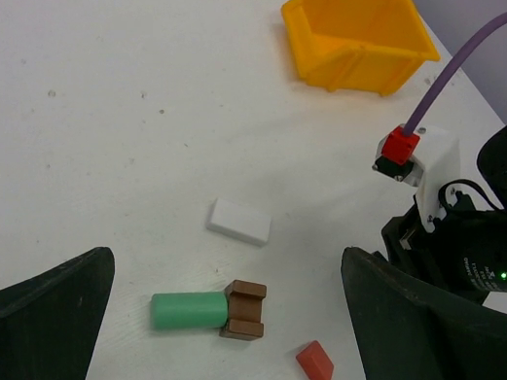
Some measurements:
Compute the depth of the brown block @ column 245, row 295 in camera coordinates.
326 millimeters
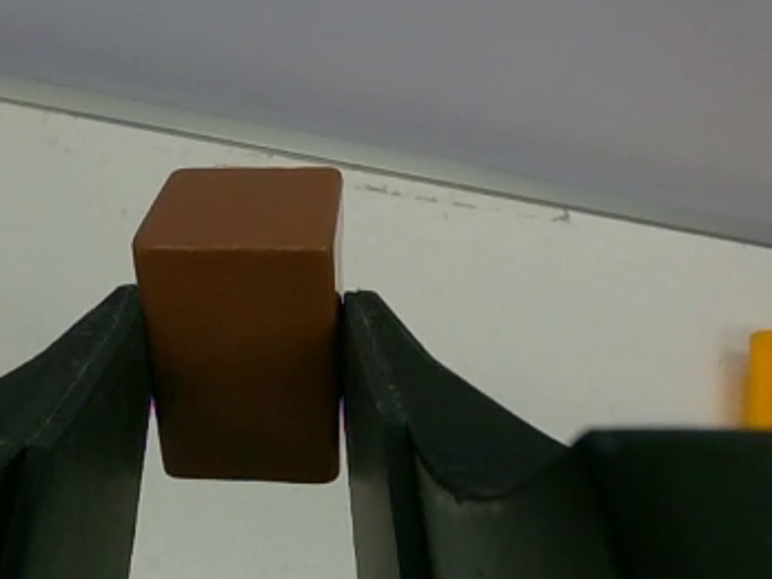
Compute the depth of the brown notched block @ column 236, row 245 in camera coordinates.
127 millimeters
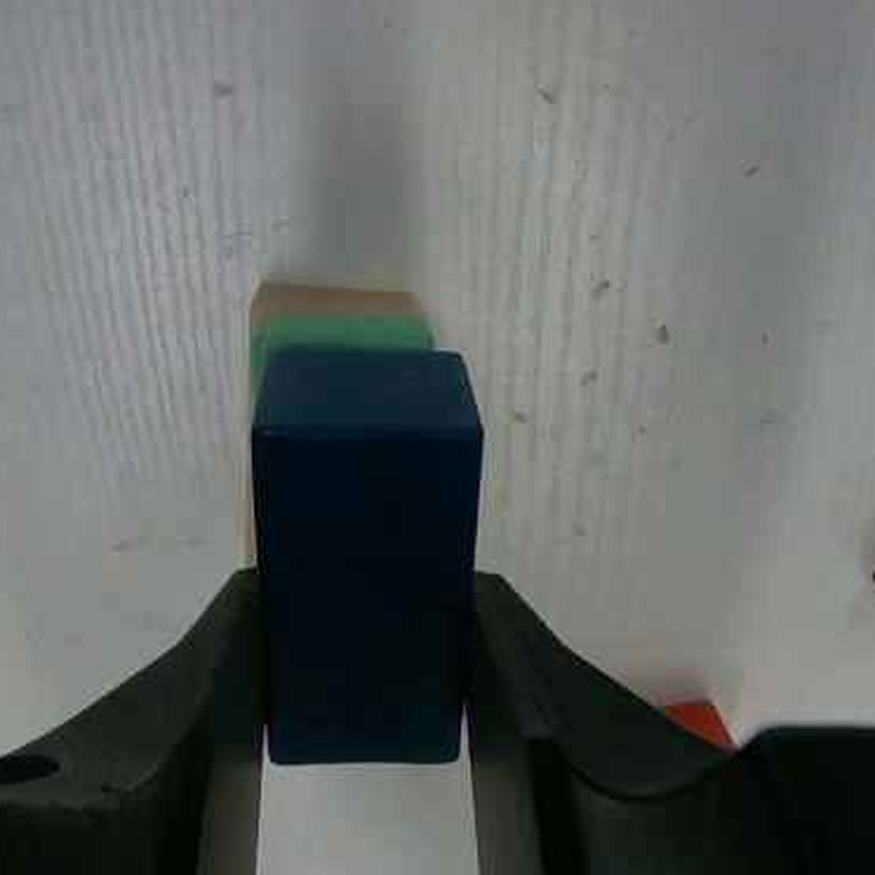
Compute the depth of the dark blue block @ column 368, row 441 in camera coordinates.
122 millimeters
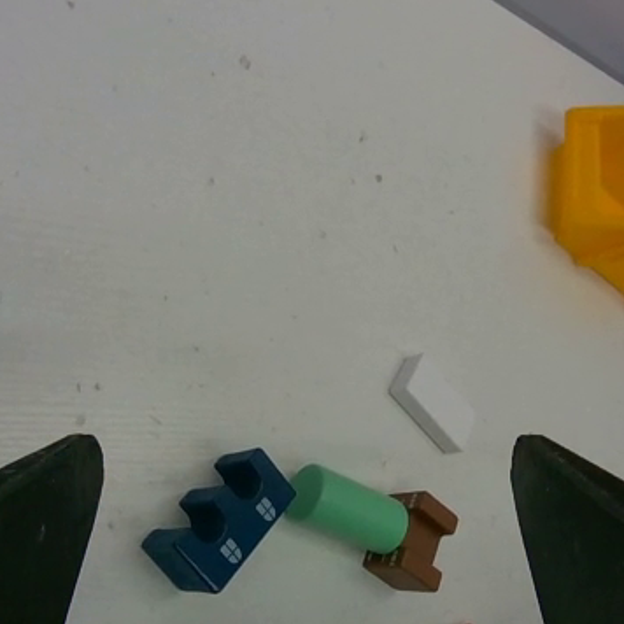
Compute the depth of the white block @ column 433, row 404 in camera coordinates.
409 millimeters
